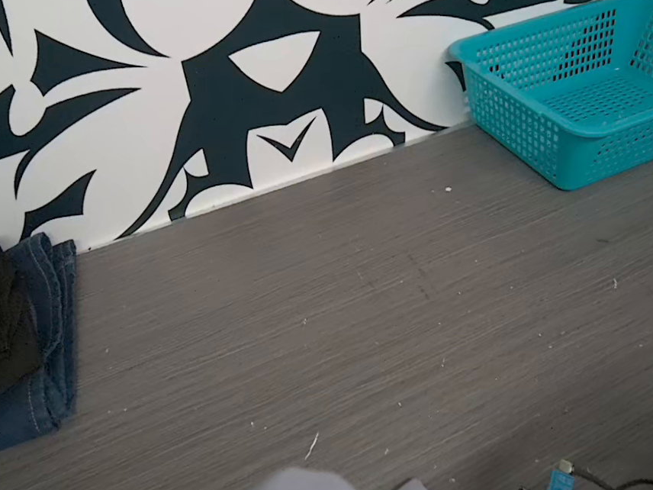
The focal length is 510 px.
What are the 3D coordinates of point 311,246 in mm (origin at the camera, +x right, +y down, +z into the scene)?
(-20, 0, 609)

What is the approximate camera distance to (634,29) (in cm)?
81.9

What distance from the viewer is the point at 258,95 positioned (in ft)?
2.12

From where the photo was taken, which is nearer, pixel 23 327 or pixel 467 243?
pixel 23 327

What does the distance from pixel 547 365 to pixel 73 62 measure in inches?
21.76

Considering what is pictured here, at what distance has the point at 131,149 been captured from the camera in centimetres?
61.1

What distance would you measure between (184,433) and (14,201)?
34.3 centimetres

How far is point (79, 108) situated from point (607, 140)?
0.59 metres

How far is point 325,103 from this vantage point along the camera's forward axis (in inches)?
27.33

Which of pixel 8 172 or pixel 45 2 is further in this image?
pixel 8 172

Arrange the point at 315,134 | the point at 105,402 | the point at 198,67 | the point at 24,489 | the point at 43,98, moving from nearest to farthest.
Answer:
1. the point at 24,489
2. the point at 105,402
3. the point at 43,98
4. the point at 198,67
5. the point at 315,134

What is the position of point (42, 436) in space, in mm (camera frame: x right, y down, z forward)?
(-257, 161, 449)

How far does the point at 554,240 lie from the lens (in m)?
0.59

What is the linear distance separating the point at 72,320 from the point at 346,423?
31.4cm

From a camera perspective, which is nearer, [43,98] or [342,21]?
[43,98]

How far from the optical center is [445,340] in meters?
0.50

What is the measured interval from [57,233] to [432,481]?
50.7 centimetres

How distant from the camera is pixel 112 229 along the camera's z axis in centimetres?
65.3

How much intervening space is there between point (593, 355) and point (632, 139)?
0.890 ft

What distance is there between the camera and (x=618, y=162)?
2.117 feet

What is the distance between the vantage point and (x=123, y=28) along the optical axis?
20.97 inches

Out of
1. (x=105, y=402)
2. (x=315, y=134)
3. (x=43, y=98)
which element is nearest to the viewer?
(x=105, y=402)

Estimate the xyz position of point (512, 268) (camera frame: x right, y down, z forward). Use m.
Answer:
(0.197, 0.022, 0.567)
